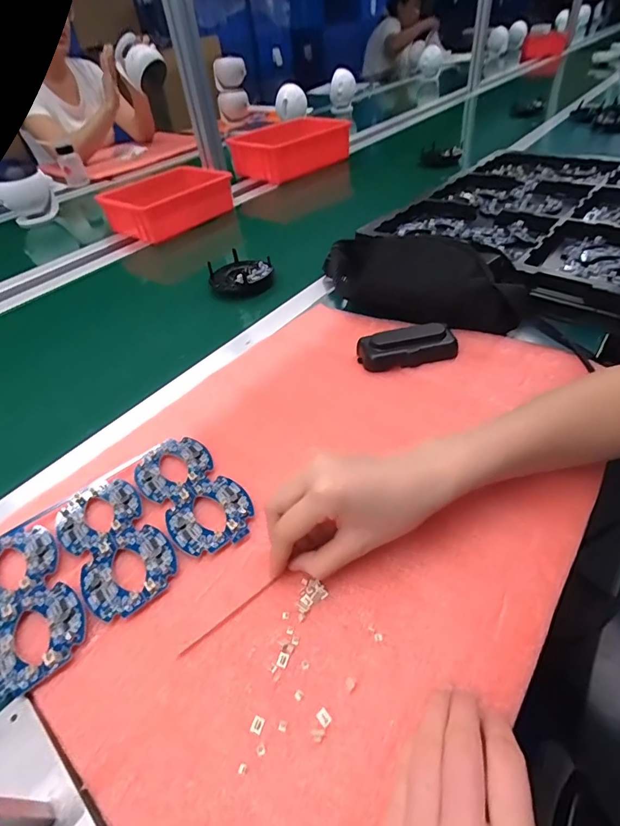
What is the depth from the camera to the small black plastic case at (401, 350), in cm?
46.4
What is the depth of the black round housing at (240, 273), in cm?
66.3
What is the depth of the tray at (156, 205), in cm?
88.3
